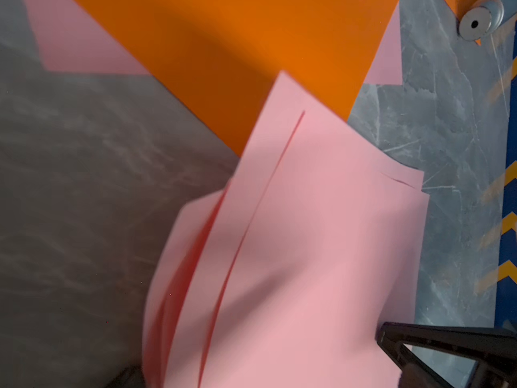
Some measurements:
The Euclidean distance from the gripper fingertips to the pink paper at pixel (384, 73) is 187 millimetres.
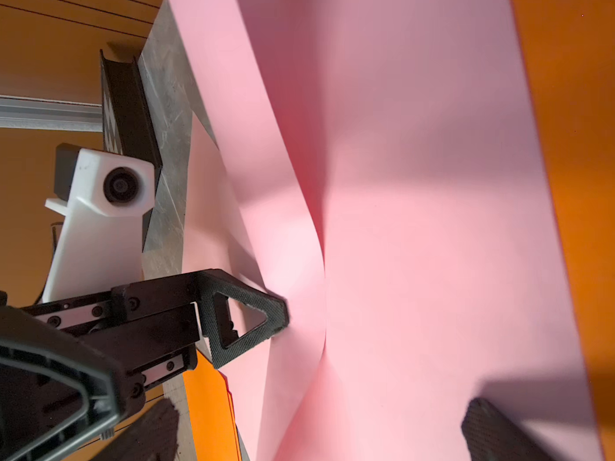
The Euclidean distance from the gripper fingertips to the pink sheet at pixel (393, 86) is 105 millimetres.
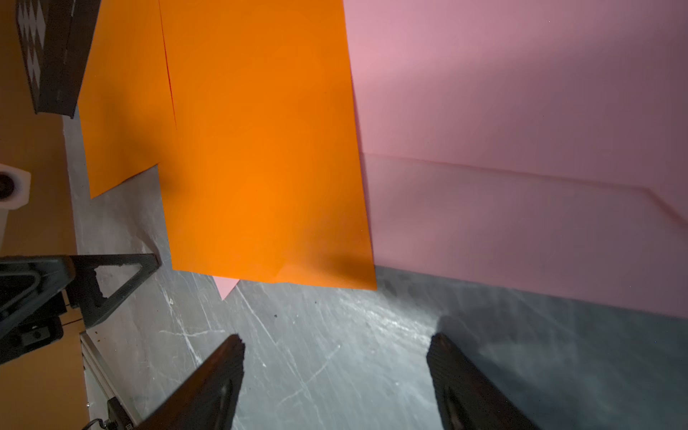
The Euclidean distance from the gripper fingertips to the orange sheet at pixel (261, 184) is 97 millimetres.
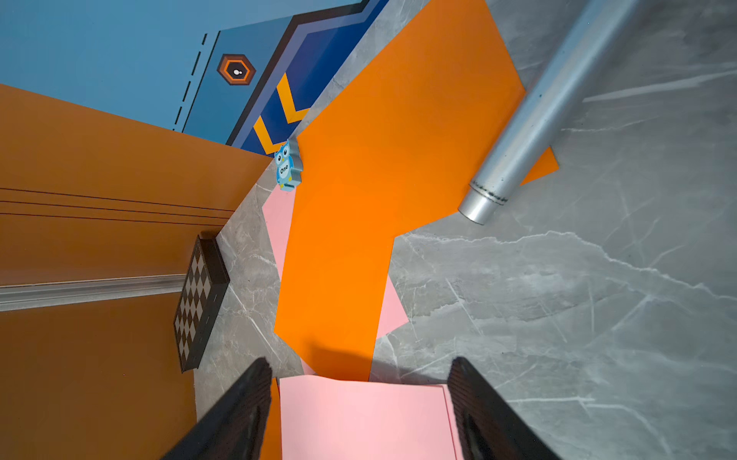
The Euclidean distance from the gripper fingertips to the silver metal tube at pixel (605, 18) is 229 millimetres.
